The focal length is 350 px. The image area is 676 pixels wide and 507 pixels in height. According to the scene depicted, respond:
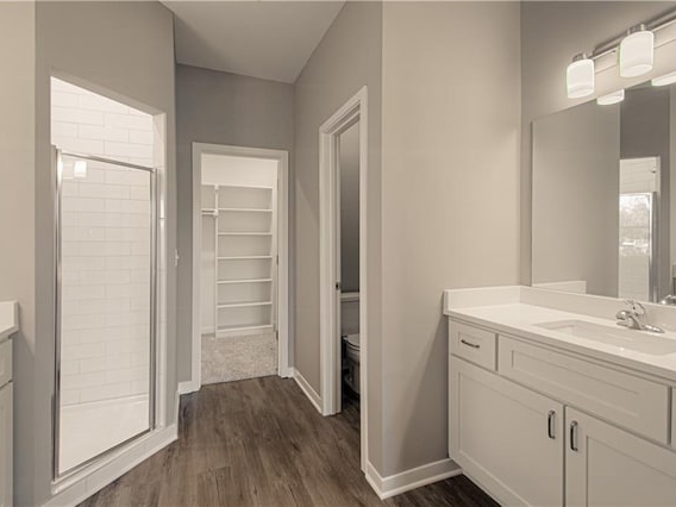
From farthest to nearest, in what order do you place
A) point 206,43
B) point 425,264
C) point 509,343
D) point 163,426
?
point 206,43, point 163,426, point 425,264, point 509,343

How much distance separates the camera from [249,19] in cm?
238

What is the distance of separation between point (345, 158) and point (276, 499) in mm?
2848

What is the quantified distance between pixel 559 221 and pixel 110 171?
2.70 m

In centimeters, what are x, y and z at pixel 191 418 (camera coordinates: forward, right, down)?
(253, -107, 120)

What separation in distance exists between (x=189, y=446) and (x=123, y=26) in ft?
8.24

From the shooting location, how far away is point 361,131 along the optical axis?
191 cm

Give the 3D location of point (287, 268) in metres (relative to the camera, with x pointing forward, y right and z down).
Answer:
(3.23, -0.47, 0.14)

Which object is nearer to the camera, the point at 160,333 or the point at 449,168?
the point at 449,168

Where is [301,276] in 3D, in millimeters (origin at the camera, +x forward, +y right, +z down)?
(3083, -322, 207)

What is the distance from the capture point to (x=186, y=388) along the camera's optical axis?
298 cm

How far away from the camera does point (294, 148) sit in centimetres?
326

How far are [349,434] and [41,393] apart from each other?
1685 millimetres

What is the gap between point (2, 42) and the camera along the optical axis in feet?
4.89

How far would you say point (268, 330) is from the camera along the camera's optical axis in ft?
16.3

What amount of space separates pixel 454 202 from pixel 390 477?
1.46 meters

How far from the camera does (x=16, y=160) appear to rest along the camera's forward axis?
151 cm

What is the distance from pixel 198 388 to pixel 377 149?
2.55 m

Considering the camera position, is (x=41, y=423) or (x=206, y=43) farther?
(x=206, y=43)

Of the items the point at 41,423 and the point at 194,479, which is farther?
the point at 194,479

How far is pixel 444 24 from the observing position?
1856mm

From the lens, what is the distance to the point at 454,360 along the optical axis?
1821 mm

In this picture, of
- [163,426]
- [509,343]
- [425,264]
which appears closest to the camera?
[509,343]
